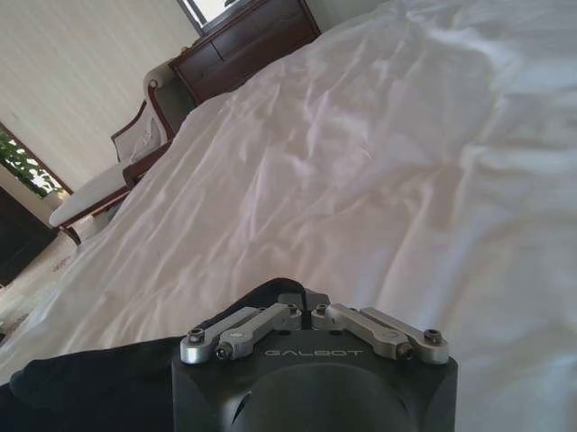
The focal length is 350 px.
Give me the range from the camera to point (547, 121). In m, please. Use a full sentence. The picture puts point (547, 121) at a depth of 0.315 m.
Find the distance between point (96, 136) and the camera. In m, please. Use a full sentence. The depth at point (96, 136) is 3.604 m.
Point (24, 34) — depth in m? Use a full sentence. From the look of it, point (24, 34) is 3.104 m from the camera.
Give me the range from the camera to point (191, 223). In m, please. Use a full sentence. The camera's distance to point (191, 223) comes out to 0.565 m.
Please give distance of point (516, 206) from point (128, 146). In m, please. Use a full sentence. From point (516, 206) to point (128, 146) it is 3.735 m.
